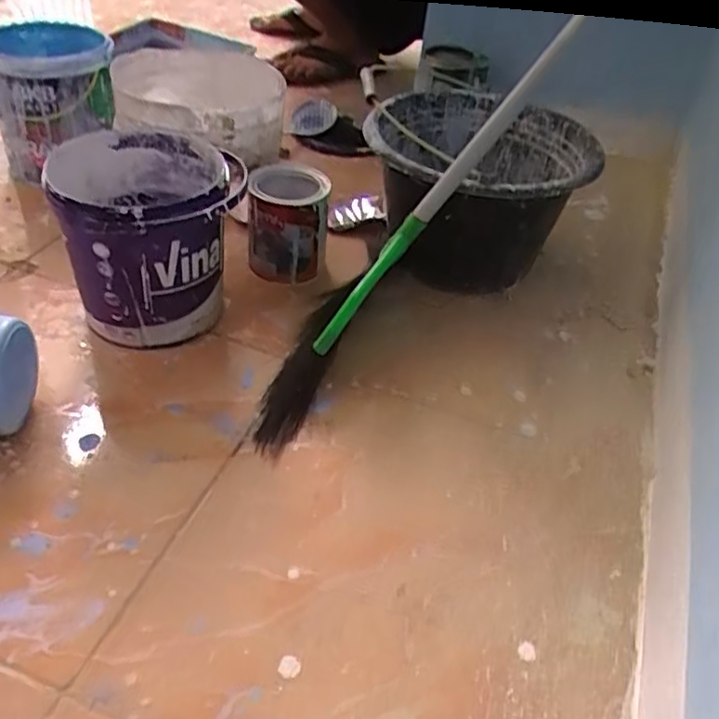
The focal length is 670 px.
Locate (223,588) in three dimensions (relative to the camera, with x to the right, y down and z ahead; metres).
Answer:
(-0.113, 0.191, 0.556)

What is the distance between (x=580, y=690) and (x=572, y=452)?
249mm

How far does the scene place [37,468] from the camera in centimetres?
63.5

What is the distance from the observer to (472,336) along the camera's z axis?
0.826m

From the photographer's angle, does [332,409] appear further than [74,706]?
Yes

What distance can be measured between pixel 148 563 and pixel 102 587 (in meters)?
0.040

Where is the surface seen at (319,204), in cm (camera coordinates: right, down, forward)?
(-5.1, -19.5, 84.0)

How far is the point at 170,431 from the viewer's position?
0.689m

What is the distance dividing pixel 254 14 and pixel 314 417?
1.454 m

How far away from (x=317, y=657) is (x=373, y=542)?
0.383ft

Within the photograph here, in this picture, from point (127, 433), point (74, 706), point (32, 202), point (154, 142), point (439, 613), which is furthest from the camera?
point (32, 202)

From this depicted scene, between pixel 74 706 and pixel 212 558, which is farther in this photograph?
pixel 212 558

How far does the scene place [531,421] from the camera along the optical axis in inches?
28.69

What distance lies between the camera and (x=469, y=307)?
2.896 ft

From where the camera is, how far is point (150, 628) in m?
0.529

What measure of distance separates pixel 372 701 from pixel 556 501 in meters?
0.264

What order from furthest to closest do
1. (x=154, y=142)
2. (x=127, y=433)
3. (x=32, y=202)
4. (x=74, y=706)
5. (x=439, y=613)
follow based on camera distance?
(x=32, y=202) > (x=154, y=142) > (x=127, y=433) > (x=439, y=613) > (x=74, y=706)

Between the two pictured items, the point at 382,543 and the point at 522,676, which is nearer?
the point at 522,676

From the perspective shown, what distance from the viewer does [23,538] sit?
578mm

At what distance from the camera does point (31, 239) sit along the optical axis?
3.327ft

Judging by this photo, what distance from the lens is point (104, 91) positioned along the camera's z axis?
95.5 cm

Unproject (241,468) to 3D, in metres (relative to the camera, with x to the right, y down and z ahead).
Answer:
(-0.116, 0.107, 0.655)

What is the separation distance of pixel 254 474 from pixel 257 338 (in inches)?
8.76
